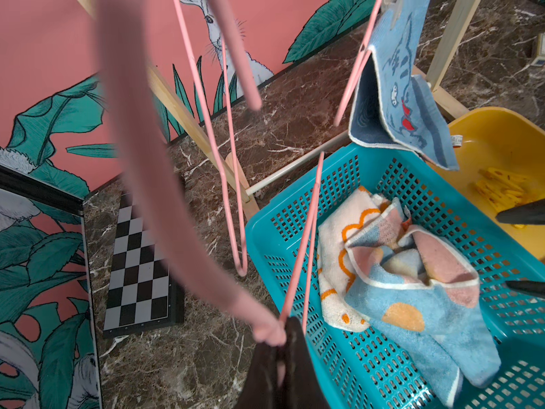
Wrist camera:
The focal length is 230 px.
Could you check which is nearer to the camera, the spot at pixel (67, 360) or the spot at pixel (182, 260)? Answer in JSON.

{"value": "spot at pixel (182, 260)"}

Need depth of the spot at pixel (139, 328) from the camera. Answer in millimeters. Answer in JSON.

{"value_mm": 406}

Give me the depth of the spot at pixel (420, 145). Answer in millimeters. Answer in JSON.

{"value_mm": 345}

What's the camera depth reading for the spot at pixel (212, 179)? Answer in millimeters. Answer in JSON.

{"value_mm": 511}

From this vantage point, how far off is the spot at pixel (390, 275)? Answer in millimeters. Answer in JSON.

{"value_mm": 261}

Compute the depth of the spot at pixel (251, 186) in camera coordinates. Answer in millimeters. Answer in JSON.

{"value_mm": 449}

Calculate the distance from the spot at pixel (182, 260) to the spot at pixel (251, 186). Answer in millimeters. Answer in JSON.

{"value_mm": 398}

